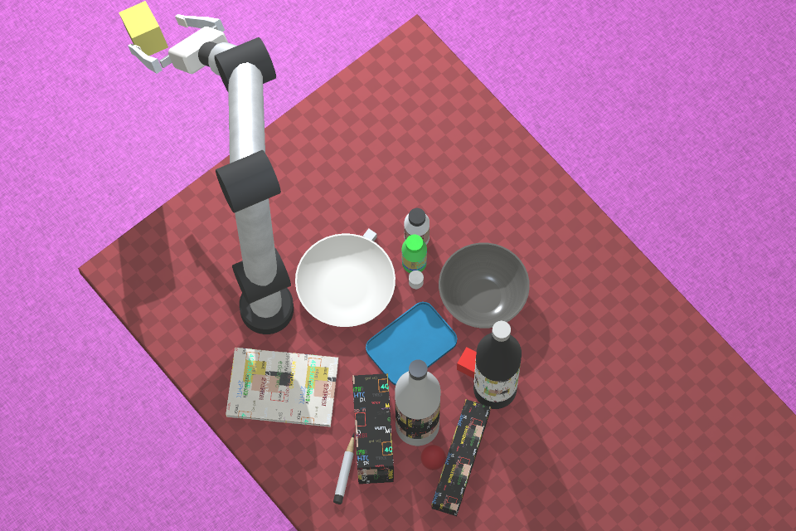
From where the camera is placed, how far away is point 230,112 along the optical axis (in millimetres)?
3700

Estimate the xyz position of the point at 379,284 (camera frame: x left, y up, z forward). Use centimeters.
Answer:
(3.3, -3.5, 415.9)

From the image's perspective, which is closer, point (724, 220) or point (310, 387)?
point (310, 387)

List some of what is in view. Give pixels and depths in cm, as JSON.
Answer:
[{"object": "block", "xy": [143, 28], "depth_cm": 401.3}, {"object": "bowl", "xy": [345, 280], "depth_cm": 416.9}]

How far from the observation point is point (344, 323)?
4118mm

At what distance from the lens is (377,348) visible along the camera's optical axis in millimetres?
4122

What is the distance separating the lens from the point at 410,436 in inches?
157.96

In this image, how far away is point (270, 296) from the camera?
158.42 inches

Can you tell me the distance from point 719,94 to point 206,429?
1.319 meters

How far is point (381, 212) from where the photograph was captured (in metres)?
4.221

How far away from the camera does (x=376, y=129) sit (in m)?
4.282

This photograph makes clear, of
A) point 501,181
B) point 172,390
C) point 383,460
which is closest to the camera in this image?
point 383,460

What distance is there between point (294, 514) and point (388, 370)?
0.305m

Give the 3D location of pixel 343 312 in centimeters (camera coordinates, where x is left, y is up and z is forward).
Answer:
(9.6, -8.3, 414.6)

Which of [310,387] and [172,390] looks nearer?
[310,387]

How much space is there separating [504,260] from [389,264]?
0.204 metres

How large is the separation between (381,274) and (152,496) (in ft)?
2.805

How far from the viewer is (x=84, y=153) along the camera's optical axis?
500.3cm
